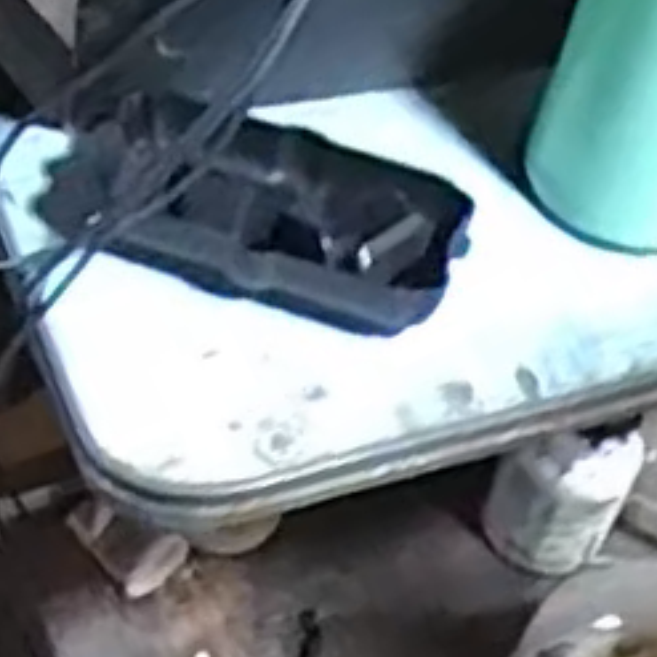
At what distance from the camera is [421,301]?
0.44 meters

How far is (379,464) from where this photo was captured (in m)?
0.44

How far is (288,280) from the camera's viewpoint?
449mm

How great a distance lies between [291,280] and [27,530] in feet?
0.72

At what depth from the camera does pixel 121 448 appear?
41.7 centimetres

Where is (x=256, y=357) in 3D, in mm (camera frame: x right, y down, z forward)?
(-21, 9, 445)

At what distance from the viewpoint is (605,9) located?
0.47m

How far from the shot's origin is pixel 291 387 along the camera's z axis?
1.442ft

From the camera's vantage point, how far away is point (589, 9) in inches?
18.78

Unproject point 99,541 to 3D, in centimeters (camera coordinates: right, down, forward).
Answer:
(-9.1, 8.4, 59.7)

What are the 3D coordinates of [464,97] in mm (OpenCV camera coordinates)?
(46, -78, 540)

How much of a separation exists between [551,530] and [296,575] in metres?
0.10

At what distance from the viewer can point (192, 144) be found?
1.425ft

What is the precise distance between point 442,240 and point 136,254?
0.09 m

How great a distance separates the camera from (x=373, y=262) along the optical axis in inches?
17.42
